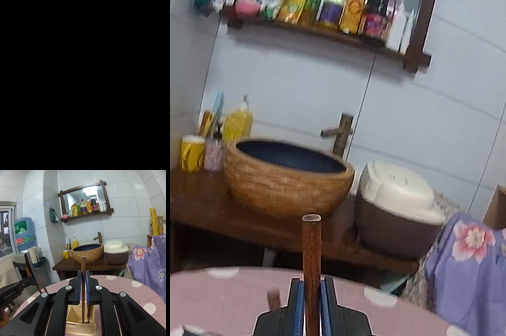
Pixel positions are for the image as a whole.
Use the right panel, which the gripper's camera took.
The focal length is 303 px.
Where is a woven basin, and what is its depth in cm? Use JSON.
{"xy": [289, 176], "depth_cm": 72.4}
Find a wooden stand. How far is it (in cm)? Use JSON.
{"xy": [183, 194], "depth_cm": 80.1}
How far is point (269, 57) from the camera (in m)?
1.006
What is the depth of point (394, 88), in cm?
104.5
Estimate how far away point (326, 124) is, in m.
1.101
